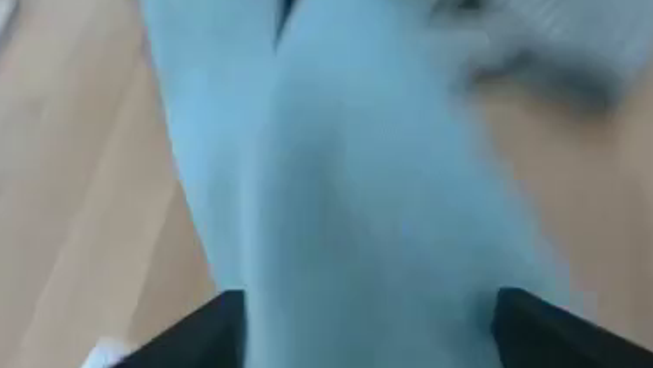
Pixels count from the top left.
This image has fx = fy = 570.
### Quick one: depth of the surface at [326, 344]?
about 132 millimetres

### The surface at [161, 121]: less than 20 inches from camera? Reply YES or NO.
YES

